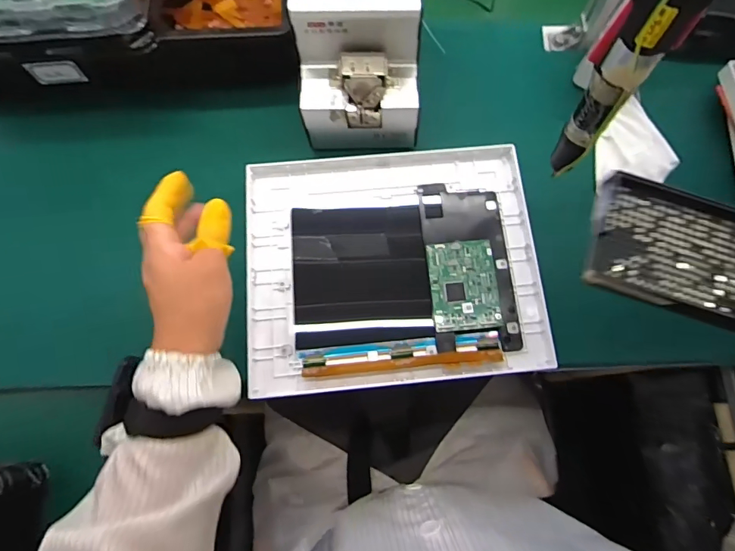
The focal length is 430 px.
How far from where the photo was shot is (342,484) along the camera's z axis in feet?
1.89

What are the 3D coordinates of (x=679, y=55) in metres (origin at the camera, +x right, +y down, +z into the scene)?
(0.404, -0.285, 0.532)

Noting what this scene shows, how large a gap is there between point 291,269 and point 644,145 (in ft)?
1.44

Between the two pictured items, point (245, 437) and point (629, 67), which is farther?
point (245, 437)

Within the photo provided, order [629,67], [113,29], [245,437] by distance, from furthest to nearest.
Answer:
[245,437] → [113,29] → [629,67]

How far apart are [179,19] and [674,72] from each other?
64.9 cm

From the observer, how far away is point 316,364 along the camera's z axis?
439mm

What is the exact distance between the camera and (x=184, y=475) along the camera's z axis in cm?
33.1

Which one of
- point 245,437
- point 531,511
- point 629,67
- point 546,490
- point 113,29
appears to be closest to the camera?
point 629,67

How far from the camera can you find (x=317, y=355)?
1.458 ft

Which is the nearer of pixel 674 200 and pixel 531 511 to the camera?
pixel 674 200

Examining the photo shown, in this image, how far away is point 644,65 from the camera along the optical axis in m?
0.28

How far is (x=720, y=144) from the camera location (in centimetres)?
48.9

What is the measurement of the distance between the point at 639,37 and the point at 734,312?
0.656ft

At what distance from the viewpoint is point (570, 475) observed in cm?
94.3

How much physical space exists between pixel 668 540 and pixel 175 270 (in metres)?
0.85

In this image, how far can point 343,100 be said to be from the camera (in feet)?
1.48

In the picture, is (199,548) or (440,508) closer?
(199,548)

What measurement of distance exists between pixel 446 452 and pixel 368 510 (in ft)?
0.60

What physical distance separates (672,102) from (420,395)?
20.94 inches

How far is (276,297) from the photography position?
46.3 cm

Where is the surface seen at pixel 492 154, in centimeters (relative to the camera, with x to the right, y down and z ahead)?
(14.6, -14.1, 49.5)

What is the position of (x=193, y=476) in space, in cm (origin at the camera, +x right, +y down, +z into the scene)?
(-13.1, 15.2, 33.5)
